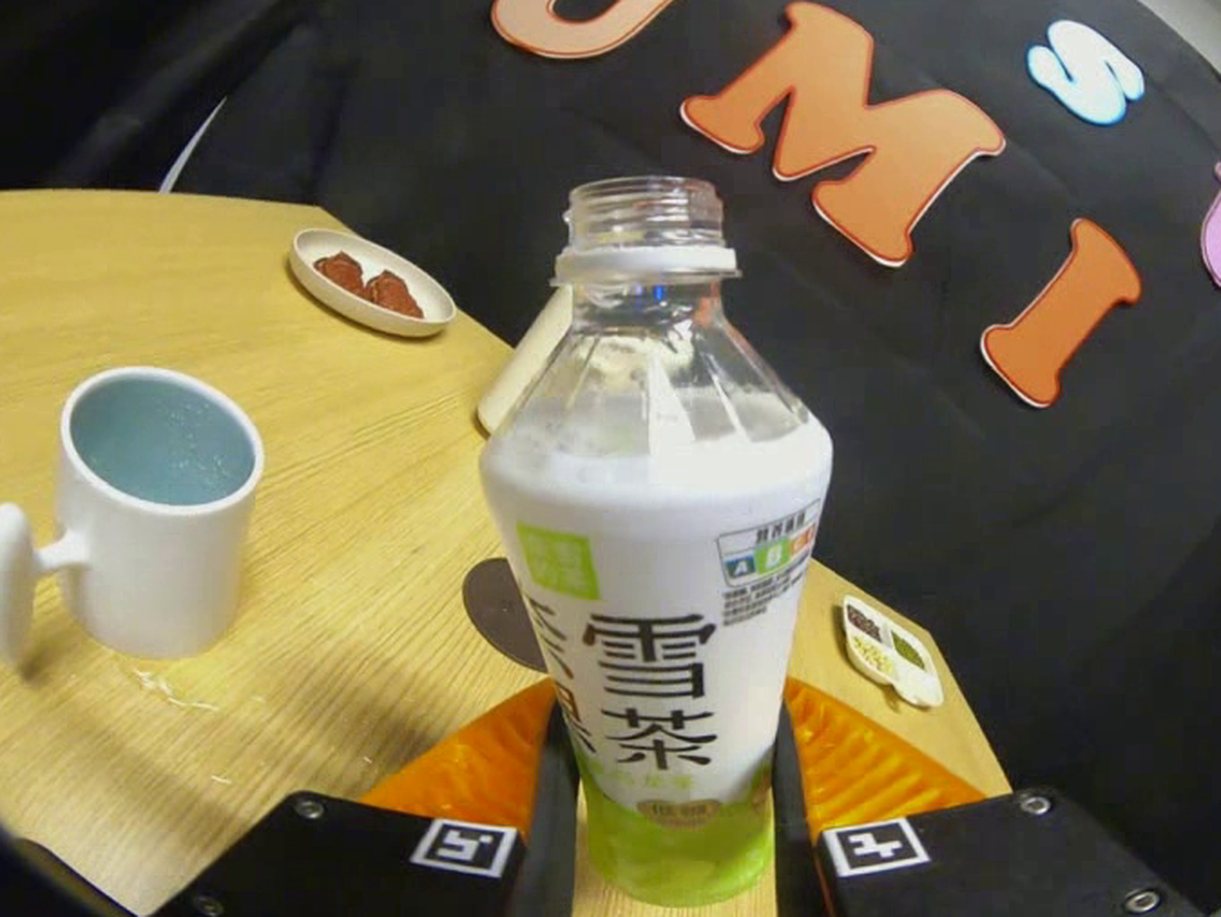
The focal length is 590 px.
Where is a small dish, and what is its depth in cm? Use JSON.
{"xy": [372, 281], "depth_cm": 64.0}
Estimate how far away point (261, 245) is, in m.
0.593
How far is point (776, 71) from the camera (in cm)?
64.1
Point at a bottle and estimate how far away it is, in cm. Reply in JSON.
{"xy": [662, 557], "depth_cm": 7.8}
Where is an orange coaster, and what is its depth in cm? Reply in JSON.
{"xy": [500, 613], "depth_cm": 32.5}
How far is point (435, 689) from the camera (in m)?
0.244
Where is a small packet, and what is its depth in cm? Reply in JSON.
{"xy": [892, 651], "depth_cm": 58.4}
